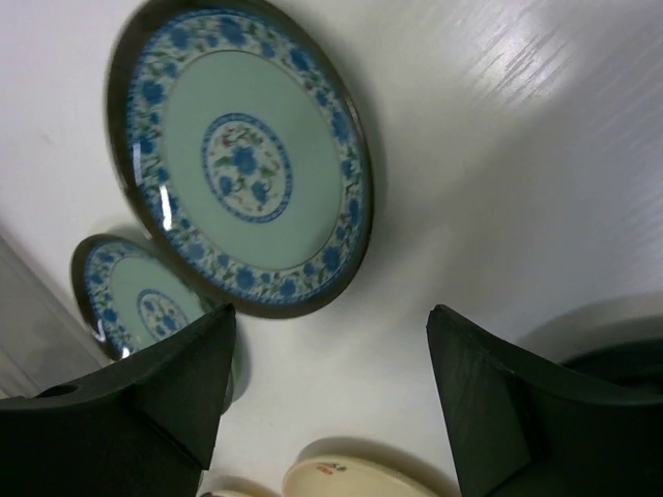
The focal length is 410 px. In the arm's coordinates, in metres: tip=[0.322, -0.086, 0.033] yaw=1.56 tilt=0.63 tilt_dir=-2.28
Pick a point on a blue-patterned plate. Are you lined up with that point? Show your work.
Blue-patterned plate: at (240, 150)
Spot straight below the gripper: (379, 263)
Offset right in the picture ≈ -0.071 m
Offset up in the picture ≈ 0.043 m
Picture right, in the arm's axes = (cos(yaw), sin(yaw)) = (cos(1.56), sin(1.56)) = (0.011, 1.000)
Picture up, in the arm's axes = (-sin(yaw), cos(yaw)) = (-1.000, 0.011)
Move = offset right * picture right + offset up * picture up = -0.071 * (0.011, 1.000) + 0.043 * (-1.000, 0.011) = (-0.044, -0.071) m
New position = tip + move = (0.322, -0.086) + (-0.044, -0.071) = (0.278, -0.157) m
Distance to move = sqrt((-0.044)^2 + (-0.071)^2) = 0.084 m
Lined up (within 0.02 m)? 0.084 >= 0.02, so no
